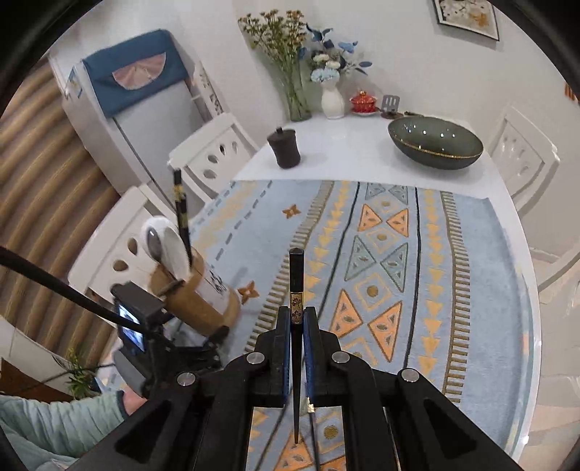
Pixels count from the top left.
Q1. How far does the camera sit from the spot at x=291, y=415?
[1] 0.229 m
[2] 0.945 m
[3] 0.113 m
[4] 0.465 m
A1. [1] 0.229 m

Q2. What's the as-the-crow-flies distance from the spot at x=281, y=194 to the spot at x=198, y=336?
[1] 0.360 m
[2] 1.559 m
[3] 0.749 m
A2. [1] 0.360 m

Q3. need distance the spot at x=149, y=370 to the spot at x=475, y=234
[1] 0.539 m
[2] 0.344 m
A3. [1] 0.539 m

Q4. Tell me which of the spot at x=149, y=370 and the spot at x=351, y=174 sits nearer to the lens.
[1] the spot at x=149, y=370
[2] the spot at x=351, y=174
A4. [1] the spot at x=149, y=370

Q5. what depth is the spot at x=475, y=234 at
[1] 0.305 m
[2] 0.519 m
[3] 0.179 m
[4] 0.105 m
A5. [1] 0.305 m

Q6. distance the spot at x=291, y=415 and the spot at x=351, y=174
[1] 0.765 m
[2] 0.505 m
A6. [2] 0.505 m

